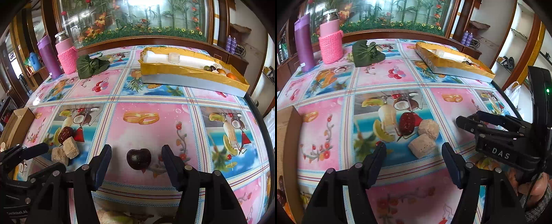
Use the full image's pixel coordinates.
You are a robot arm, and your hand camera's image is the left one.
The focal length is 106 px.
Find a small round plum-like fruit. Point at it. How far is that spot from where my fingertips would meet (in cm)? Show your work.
Where the fingertips would meet: at (136, 148), depth ≈ 12.9 cm
Small round plum-like fruit: at (138, 159), depth ≈ 10.3 cm
Forward = object depth - fingertip depth = 10.3 - 12.9 = -2.6 cm
Right of the fingertips ≈ 0.2 cm
Down from the fingertips ≈ 0.5 cm
Distance = sqrt(forward^2 + right^2 + down^2) = sqrt((-2.6)^2 + 0.2^2 + 0.5^2) = 2.7 cm
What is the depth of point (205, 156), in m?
0.110
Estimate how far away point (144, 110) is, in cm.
16.9
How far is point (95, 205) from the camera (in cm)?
8.6
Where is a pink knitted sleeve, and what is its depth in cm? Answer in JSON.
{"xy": [67, 55], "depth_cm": 27.8}
